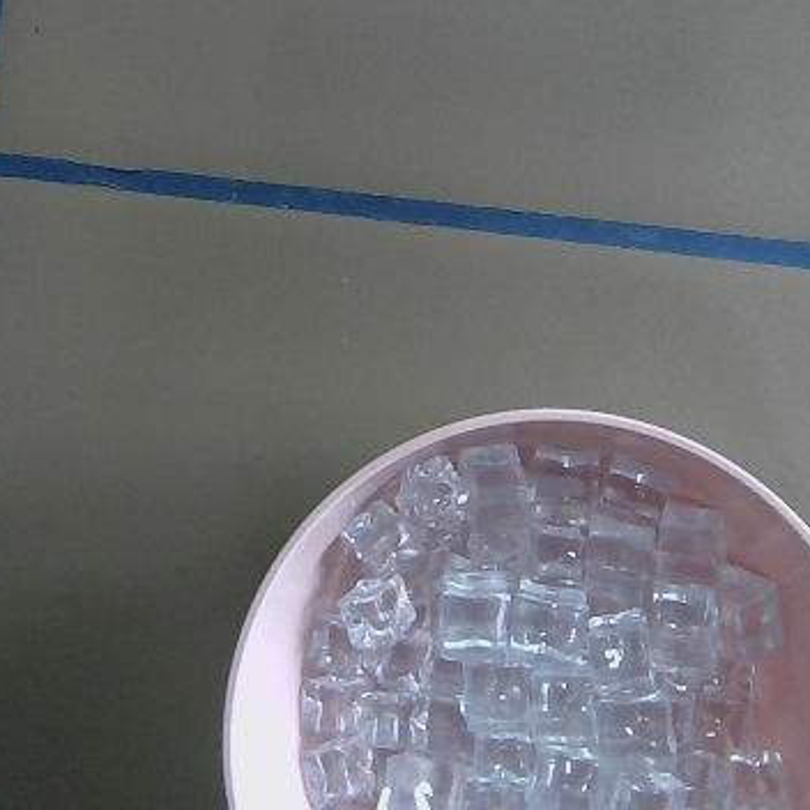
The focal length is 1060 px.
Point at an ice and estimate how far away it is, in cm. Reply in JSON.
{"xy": [334, 769], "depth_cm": 36.7}
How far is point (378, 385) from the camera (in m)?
0.427
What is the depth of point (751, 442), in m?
0.413
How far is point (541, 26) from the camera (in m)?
0.431
